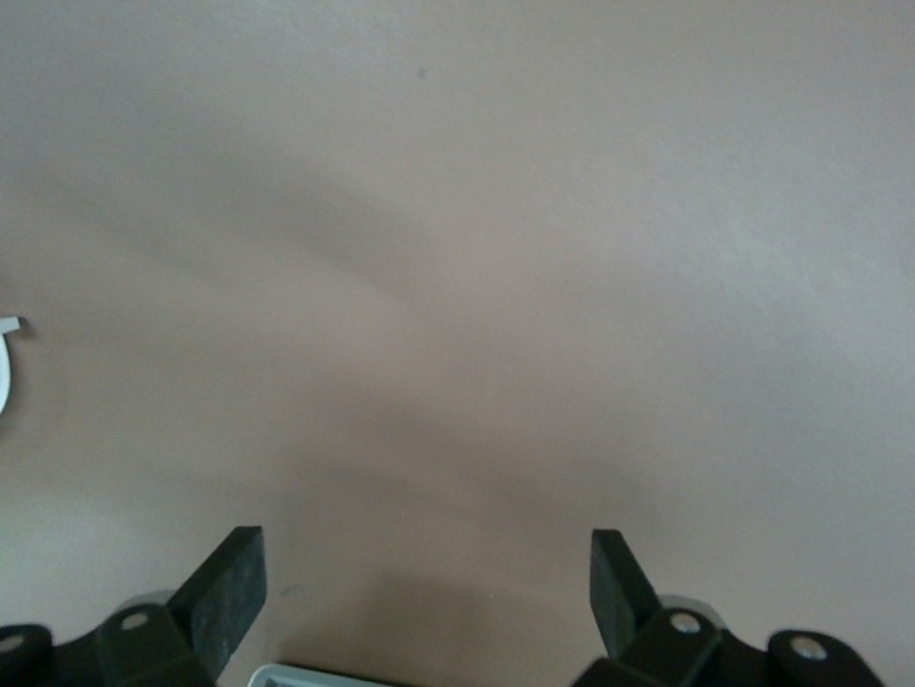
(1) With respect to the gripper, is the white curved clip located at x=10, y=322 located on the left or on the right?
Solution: Left
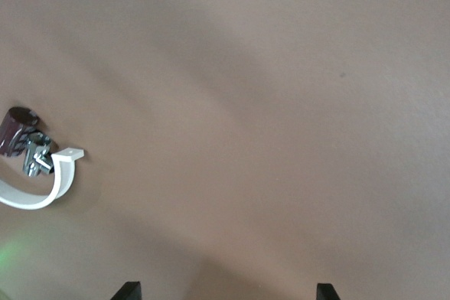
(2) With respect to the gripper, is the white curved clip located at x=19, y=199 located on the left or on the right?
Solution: Left
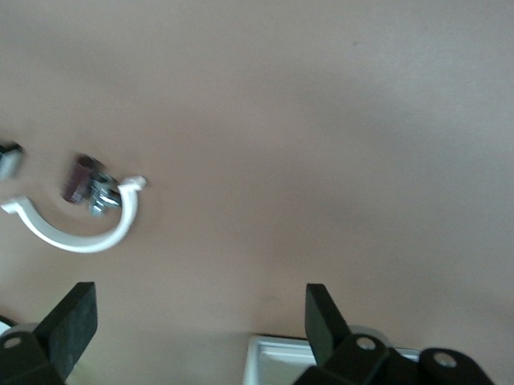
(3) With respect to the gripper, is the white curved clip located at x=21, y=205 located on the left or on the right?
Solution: Left
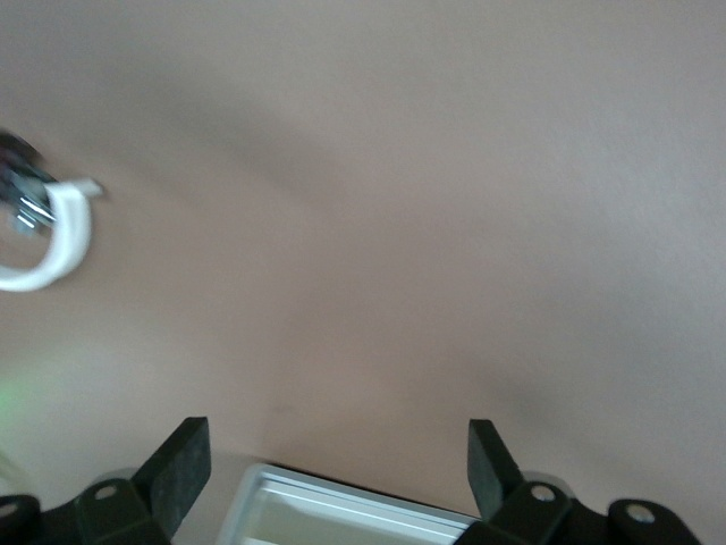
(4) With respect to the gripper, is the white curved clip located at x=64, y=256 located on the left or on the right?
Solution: Left
